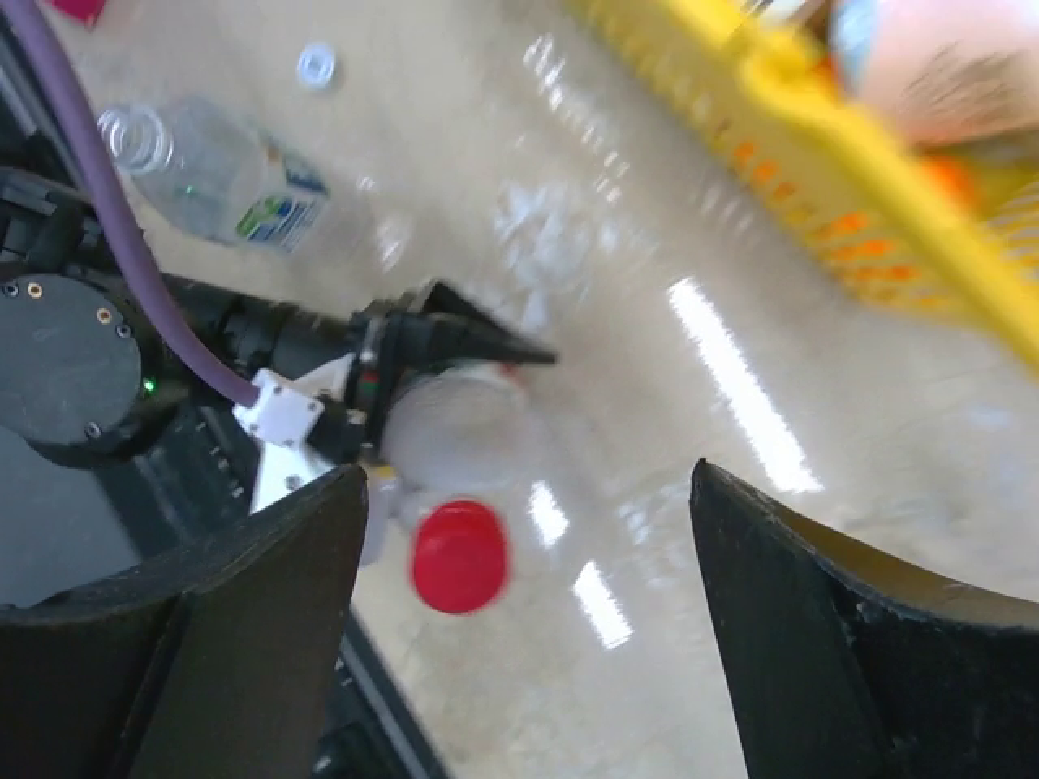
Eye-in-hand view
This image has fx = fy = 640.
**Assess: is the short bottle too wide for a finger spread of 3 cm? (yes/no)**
yes

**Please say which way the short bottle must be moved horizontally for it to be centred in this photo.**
right

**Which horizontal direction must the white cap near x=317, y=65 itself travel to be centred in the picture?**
right

